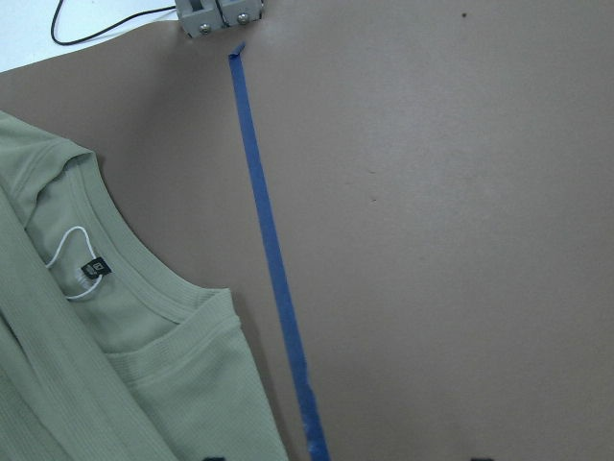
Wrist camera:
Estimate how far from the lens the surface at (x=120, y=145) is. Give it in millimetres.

Its depth is about 343 millimetres.

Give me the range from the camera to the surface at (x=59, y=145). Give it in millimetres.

Roughly 351 millimetres.

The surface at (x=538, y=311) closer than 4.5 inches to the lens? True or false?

false

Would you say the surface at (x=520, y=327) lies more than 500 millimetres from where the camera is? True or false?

false

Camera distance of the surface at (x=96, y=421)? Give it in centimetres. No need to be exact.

26 centimetres, roughly.

